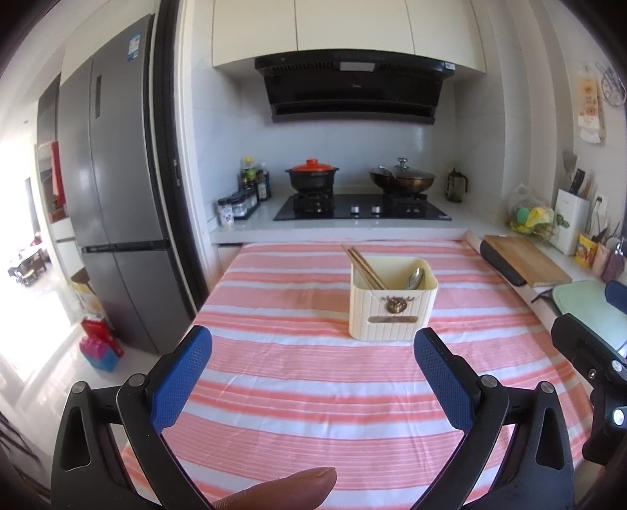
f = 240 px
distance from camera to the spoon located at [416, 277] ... 485 mm
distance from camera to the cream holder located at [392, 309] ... 407 mm
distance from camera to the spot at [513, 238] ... 666 mm
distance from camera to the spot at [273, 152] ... 1278 mm
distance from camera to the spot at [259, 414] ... 320 mm
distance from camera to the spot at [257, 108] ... 1162 mm
